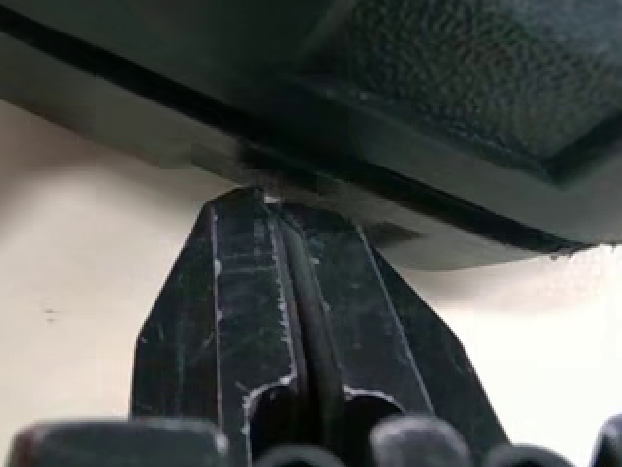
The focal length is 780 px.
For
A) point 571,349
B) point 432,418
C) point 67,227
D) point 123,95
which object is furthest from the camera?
point 571,349

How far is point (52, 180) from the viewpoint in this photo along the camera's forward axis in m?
0.11

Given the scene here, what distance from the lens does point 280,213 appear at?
0.273 ft

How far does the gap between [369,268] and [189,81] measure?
0.096ft

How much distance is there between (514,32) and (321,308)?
29 millimetres

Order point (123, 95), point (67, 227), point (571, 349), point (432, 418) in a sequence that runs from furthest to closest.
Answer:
point (571, 349) → point (67, 227) → point (123, 95) → point (432, 418)

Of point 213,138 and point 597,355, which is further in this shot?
point 597,355

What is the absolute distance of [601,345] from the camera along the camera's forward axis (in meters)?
0.14

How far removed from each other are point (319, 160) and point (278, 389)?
0.03 m

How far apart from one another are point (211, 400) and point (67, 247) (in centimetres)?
5.6

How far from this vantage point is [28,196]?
108 mm

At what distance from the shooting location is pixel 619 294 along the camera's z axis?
0.14m

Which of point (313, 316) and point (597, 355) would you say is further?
point (597, 355)

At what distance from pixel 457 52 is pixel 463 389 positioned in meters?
0.03

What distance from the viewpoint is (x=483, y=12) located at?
6.5 cm

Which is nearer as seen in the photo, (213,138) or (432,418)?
(432,418)

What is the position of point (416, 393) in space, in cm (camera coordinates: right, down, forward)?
(0.8, 1.3, 6.5)

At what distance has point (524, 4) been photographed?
65 mm

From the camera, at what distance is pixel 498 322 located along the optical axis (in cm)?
12.6

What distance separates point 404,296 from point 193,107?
3.3 centimetres

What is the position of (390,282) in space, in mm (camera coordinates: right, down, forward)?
(7, 5, 75)

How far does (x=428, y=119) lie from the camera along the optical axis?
7.9cm

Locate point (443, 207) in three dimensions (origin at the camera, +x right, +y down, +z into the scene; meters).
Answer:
(0.014, -0.003, 0.089)
